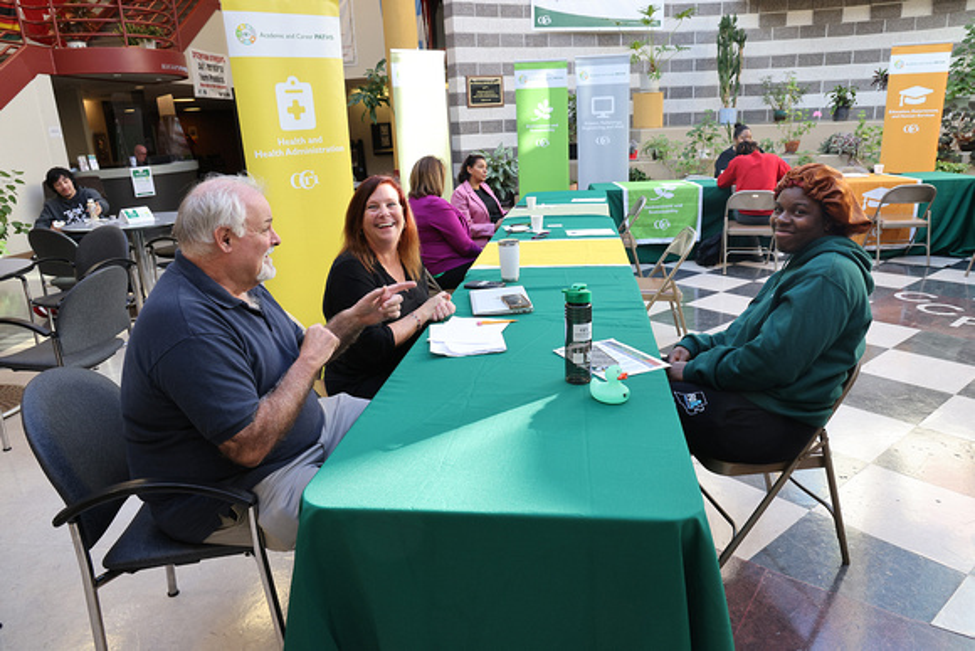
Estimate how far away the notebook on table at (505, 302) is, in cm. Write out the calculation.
Edge pixels: (470, 304), (529, 298)
Actual span ≈ 21.1 cm
Apparent span = √((529 - 470)² + (304 - 298)²) = 59 px
Focal length ≈ 610 px
Depth = focal length × actual span / apparent span = 610 × 21.1 / 59 = 218.2 cm
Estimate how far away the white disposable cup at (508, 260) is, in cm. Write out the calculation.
Edge pixels: (508, 238), (509, 282)
Actual span ≈ 17.8 cm
Apparent span = √((509 - 508)² + (282 - 238)²) = 44 px
Depth = focal length × actual span / apparent span = 610 × 17.8 / 44 = 246.8 cm
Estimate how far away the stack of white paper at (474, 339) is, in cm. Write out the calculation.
Edge pixels: (427, 339), (506, 344)
Actual span ≈ 23.6 cm
Apparent span = √((506 - 427)² + (344 - 339)²) = 79 px
Depth = focal length × actual span / apparent span = 610 × 23.6 / 79 = 182.2 cm
